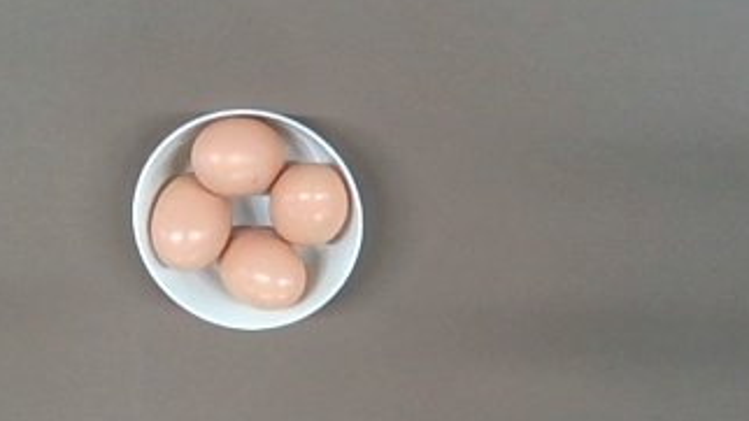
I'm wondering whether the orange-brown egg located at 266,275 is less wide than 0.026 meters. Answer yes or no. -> no
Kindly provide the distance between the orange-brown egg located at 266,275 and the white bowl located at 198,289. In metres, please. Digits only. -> 0.042
